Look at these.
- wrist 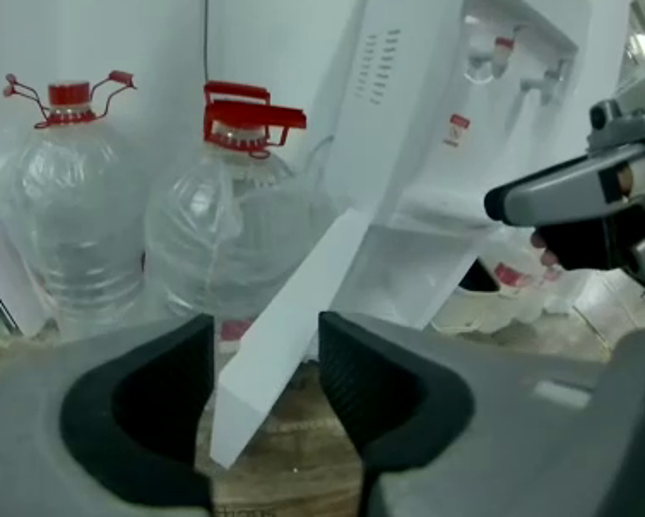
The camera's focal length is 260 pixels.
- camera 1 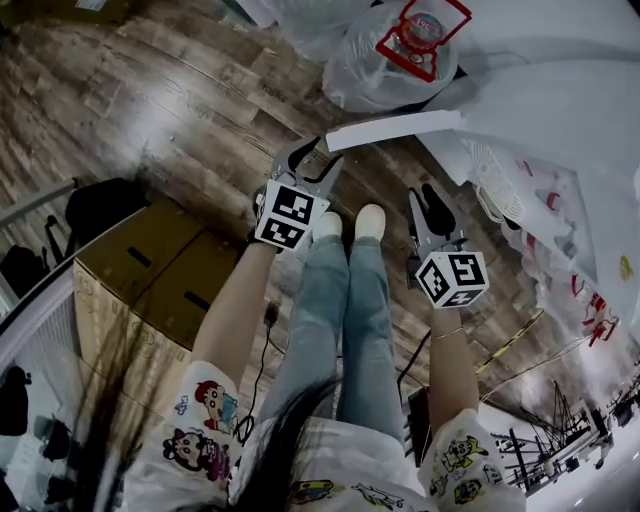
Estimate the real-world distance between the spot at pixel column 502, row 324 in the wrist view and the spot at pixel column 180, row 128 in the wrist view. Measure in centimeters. 108.3
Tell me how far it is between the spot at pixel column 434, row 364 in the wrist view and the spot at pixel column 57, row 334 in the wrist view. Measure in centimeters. 69.4
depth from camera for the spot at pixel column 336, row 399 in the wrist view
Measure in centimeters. 10.1
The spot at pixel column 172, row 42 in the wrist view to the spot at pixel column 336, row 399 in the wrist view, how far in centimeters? 53.1
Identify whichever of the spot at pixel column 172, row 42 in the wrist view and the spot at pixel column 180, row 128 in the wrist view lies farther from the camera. spot at pixel column 180, row 128 in the wrist view
